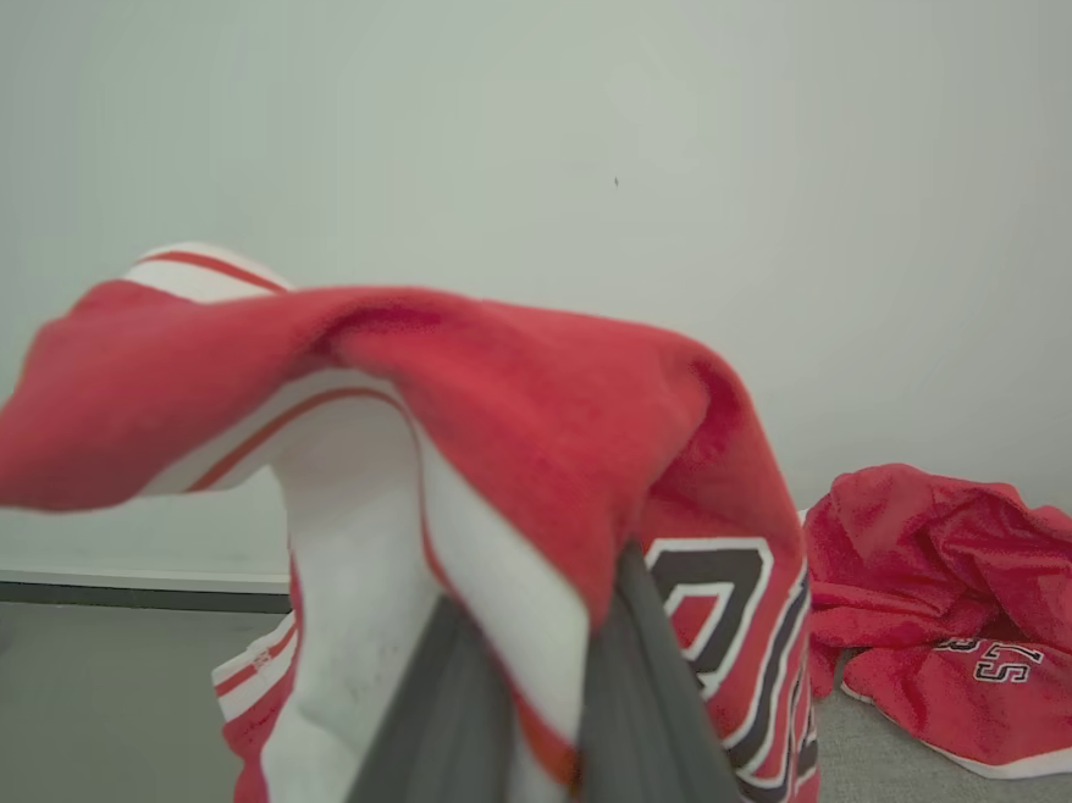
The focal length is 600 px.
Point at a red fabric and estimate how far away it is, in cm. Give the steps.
Position in the image: (943, 563)
Edge pixels: (939, 747), (1042, 508)
Size in pixels = sqrt((1042 - 939)^2 + (747 - 508)^2) = 260 px
Real size ≈ 12.5 cm
Distance = focal length * real size / size in pixels = 600 * 12.5 / 260 = 28.8 cm
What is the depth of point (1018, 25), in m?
0.524
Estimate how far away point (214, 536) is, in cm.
83.2
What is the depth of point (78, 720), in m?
0.718
